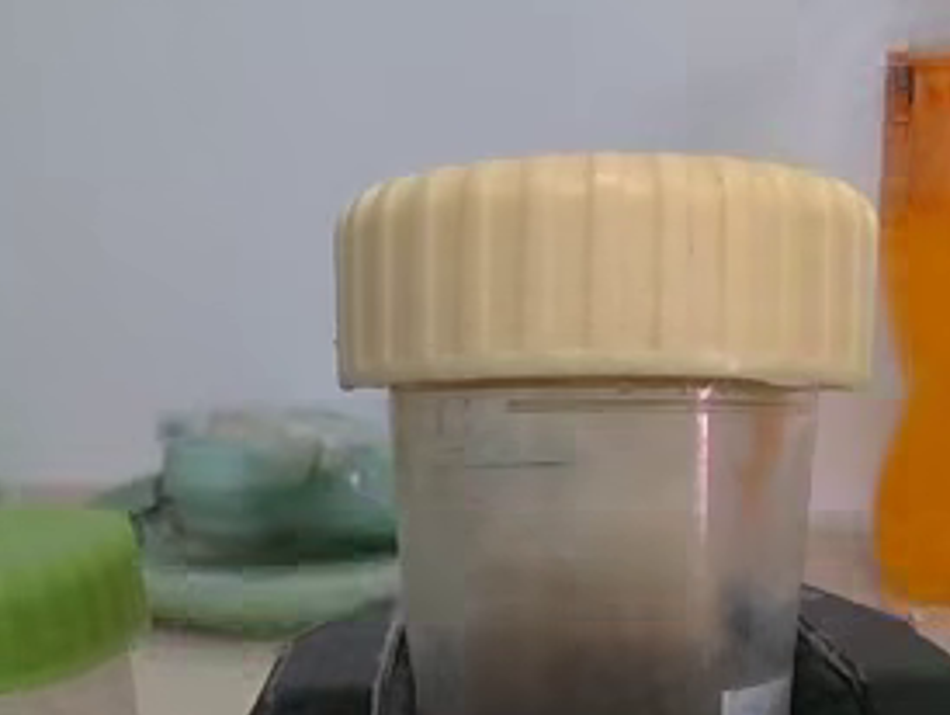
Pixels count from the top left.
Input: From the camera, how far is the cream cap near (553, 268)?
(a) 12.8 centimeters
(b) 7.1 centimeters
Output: (b) 7.1 centimeters
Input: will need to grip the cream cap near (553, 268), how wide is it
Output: 1.1 centimeters
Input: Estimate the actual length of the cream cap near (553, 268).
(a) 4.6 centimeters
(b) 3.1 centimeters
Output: (b) 3.1 centimeters
